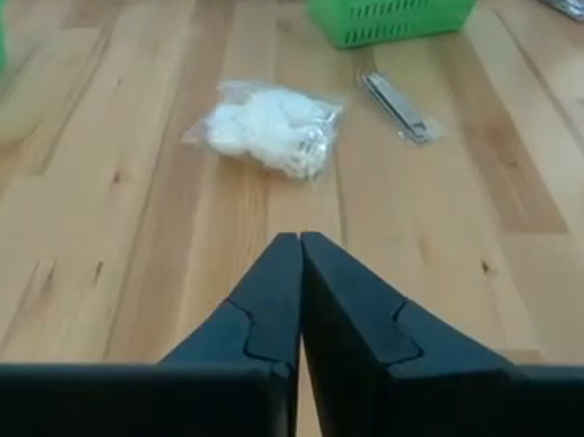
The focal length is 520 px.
- For a 20 cm opening, is the white packet @ 271,124 narrow enough? Return JSON.
- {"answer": true}
